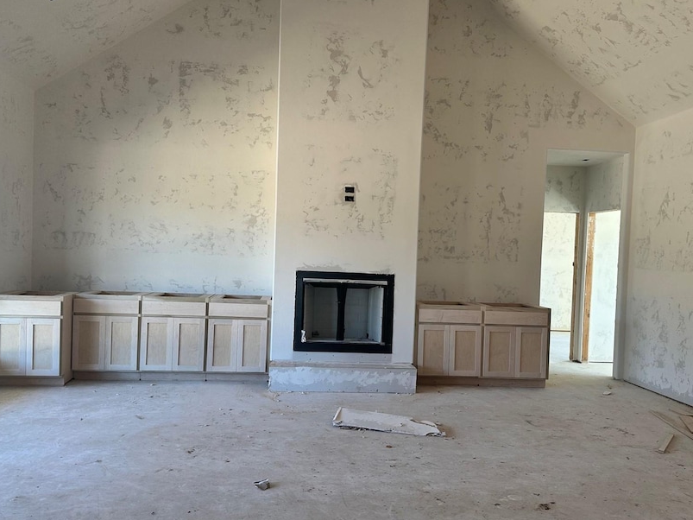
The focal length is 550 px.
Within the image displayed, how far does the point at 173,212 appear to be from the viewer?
20.0ft

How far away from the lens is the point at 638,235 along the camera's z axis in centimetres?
620

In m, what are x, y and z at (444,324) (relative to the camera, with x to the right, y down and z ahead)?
(1.04, 0.68, 5.73)

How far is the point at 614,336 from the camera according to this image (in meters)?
6.87

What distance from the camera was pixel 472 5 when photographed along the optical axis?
6369mm

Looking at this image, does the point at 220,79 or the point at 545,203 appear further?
the point at 545,203

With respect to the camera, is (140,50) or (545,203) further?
(545,203)

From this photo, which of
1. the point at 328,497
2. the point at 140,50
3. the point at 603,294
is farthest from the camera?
the point at 603,294

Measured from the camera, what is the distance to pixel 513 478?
3.37 metres

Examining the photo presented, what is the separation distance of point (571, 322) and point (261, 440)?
16.7ft

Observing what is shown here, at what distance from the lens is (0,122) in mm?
5176

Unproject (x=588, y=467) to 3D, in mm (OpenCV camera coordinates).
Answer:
(1613, 1385, 3596)

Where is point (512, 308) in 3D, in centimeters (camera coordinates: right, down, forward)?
(181, 53, 593)

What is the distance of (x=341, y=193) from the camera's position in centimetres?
551

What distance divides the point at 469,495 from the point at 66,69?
5.67 metres

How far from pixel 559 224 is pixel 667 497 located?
7815 millimetres

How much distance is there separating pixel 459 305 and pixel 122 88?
4359 mm

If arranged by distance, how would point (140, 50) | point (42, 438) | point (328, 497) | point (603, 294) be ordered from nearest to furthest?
point (328, 497) < point (42, 438) < point (140, 50) < point (603, 294)

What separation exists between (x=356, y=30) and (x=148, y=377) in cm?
407

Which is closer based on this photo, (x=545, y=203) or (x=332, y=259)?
(x=332, y=259)

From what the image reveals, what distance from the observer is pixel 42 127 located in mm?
5931

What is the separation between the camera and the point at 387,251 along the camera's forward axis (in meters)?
5.56

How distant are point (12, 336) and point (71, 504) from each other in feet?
9.30
